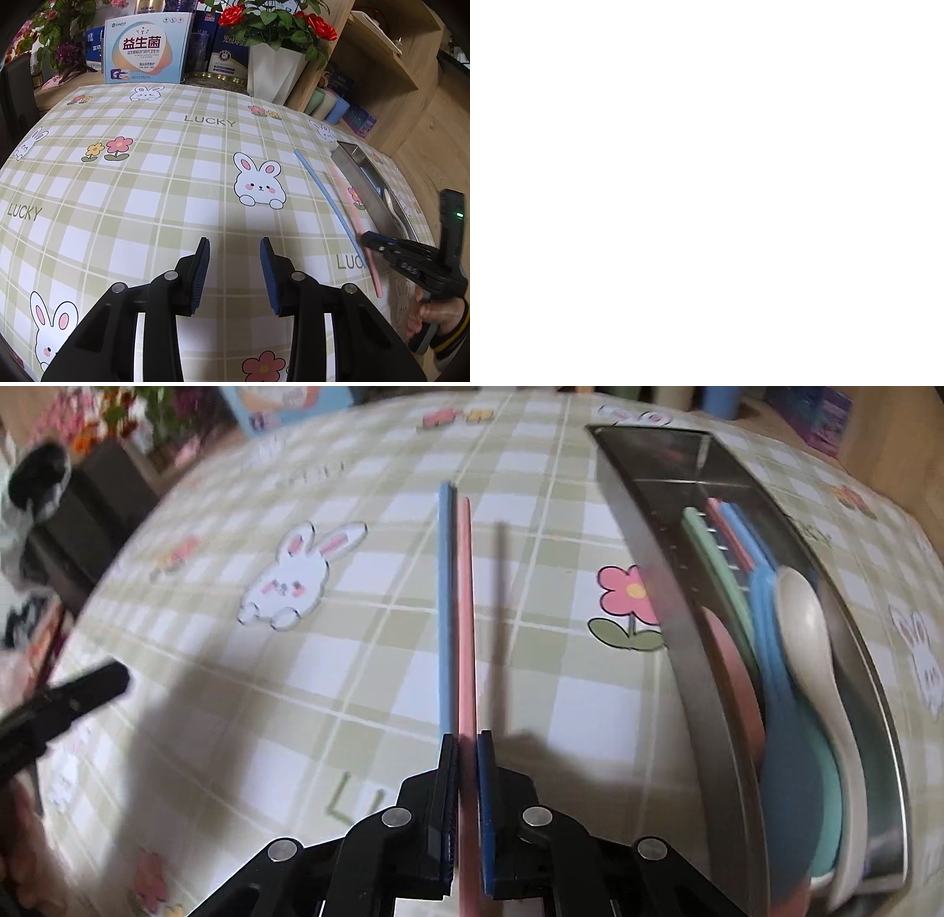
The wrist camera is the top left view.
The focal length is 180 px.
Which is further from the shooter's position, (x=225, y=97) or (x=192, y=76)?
(x=192, y=76)

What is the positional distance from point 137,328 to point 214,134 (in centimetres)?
27.5

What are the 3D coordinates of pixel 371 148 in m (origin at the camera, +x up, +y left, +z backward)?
(0.173, -0.510, -0.512)

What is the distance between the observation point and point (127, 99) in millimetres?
297

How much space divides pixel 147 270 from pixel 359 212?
321mm

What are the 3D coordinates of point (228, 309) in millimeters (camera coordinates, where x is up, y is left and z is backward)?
(-99, 5, -134)

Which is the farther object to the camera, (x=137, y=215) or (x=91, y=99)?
(x=91, y=99)

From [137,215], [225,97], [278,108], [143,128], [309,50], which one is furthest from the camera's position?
[278,108]

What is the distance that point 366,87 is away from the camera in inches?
22.23

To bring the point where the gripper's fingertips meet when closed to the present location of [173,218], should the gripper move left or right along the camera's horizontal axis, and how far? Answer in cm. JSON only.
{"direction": "left", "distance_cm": 6.1}

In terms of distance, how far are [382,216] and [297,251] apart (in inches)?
7.79

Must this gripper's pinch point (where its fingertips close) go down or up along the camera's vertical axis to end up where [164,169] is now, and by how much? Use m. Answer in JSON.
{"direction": "up", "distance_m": 0.067}

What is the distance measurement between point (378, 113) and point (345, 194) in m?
0.60

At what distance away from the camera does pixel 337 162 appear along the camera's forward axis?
1.074 ft

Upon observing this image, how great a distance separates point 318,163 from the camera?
12.14 inches

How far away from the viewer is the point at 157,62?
388 millimetres

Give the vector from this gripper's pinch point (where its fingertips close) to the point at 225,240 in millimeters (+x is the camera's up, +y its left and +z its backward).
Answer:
(-10, 8, -45)

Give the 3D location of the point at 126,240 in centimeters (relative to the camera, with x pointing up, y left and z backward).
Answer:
(-4.3, 10.2, -14.7)

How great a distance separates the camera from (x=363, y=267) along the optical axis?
0.19 m

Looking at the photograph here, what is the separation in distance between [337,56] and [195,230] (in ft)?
2.97

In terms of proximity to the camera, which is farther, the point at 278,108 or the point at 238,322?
the point at 278,108

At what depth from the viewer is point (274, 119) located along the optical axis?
1.220 feet

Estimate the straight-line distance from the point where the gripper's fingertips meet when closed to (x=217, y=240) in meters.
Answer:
0.05

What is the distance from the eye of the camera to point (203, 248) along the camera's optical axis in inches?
4.14

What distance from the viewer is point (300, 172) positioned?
0.28 meters

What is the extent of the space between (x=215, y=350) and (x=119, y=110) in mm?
389

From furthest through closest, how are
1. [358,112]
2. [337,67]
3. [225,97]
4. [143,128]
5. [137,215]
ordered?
[358,112] → [337,67] → [225,97] → [143,128] → [137,215]
